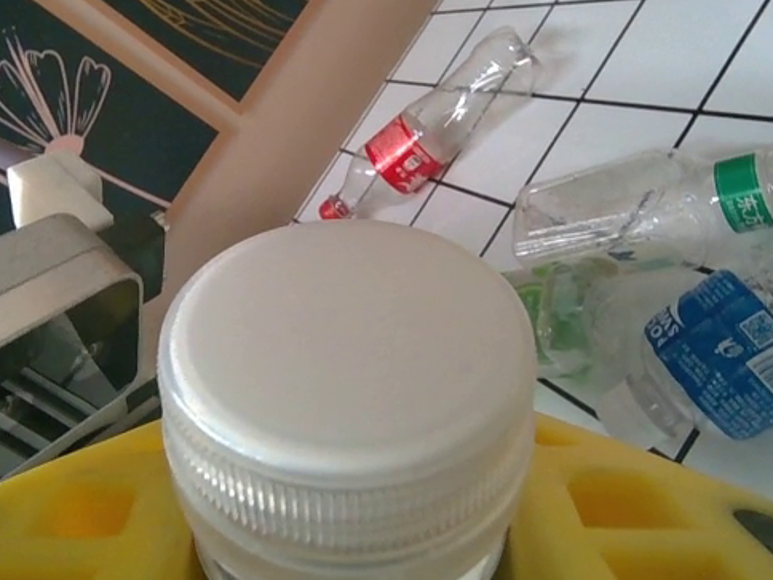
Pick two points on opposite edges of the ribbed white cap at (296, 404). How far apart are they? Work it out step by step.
Real span ≈ 3.4 cm
Endpoints: (162, 404), (532, 404)
Apparent span = 532 - 162 = 370 px
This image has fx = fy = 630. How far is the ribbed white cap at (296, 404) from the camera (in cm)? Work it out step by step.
Distance = focal length * real span / apparent span = 630 * 3.4 / 370 = 5.8 cm
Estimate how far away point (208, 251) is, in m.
0.788
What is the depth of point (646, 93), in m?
0.447
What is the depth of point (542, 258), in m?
0.372
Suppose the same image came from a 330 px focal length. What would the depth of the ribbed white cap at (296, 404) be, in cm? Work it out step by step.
Distance = focal length * real span / apparent span = 330 * 3.4 / 370 = 3.0 cm
